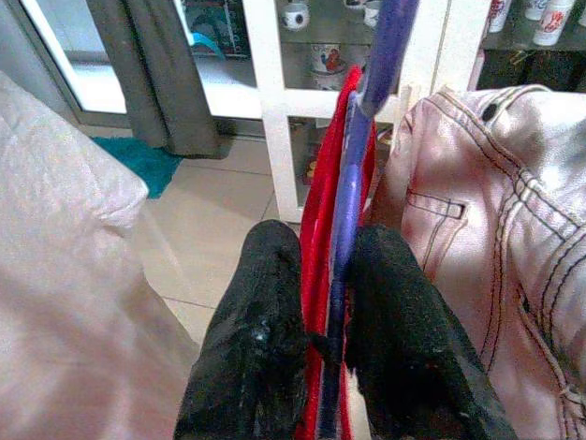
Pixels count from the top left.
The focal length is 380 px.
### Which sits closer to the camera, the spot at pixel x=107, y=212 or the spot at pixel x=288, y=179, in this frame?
The spot at pixel x=107, y=212

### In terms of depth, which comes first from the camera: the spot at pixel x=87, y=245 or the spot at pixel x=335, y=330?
The spot at pixel x=335, y=330

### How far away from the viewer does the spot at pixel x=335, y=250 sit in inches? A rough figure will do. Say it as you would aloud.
Three inches

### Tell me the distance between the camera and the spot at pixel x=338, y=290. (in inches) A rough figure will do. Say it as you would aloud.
Three inches

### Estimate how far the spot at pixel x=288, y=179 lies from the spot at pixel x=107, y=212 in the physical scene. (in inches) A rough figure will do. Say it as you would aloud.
Twenty-three inches

